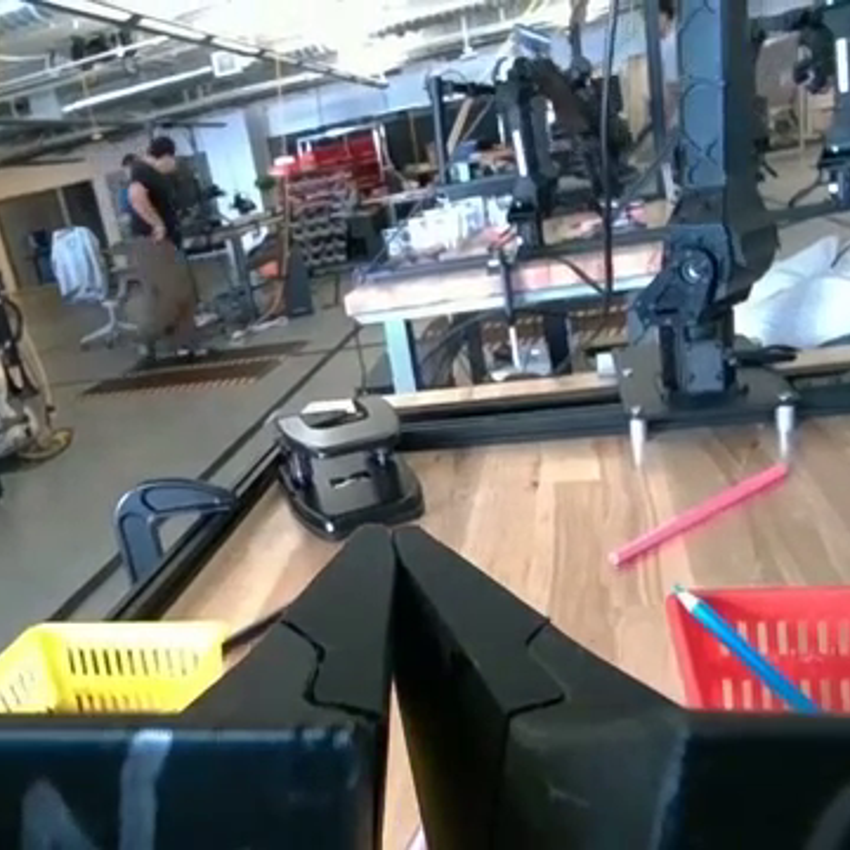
- Tell me the sideways offset of the grey-blue pencil located at (742, 650) relative to the end effector. Give it in mm. Digits only. Use signs: + is right.
= 149
- Operator here: in the gripper camera, should I jog up or down to aim at the grey-blue pencil located at (742, 650)?
= down
- Along the gripper's forward direction, how far do the fingertips have left to the grey-blue pencil located at (742, 650)? Give it in mm. Digits only.
= 152
